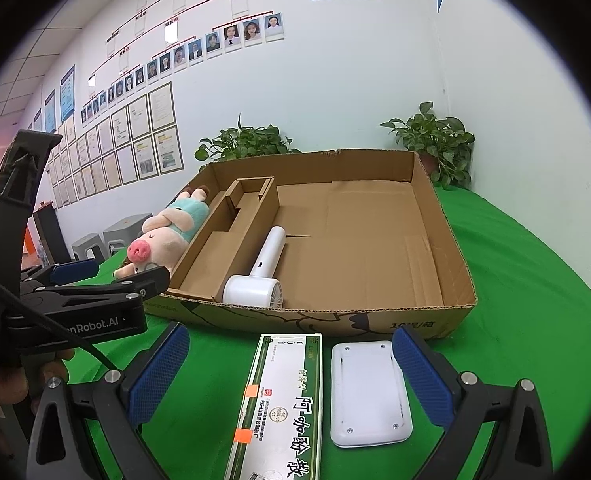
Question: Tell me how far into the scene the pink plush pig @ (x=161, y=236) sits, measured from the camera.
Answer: 30.9 centimeters.

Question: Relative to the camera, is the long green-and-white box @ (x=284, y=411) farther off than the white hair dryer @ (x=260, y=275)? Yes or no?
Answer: No.

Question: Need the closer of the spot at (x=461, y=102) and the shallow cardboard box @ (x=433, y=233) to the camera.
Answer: The shallow cardboard box @ (x=433, y=233).

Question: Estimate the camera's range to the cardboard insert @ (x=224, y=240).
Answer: 36.3 centimeters.

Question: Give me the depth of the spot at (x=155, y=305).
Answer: 28.9 centimeters.

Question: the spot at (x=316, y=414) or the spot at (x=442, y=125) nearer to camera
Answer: The spot at (x=316, y=414).

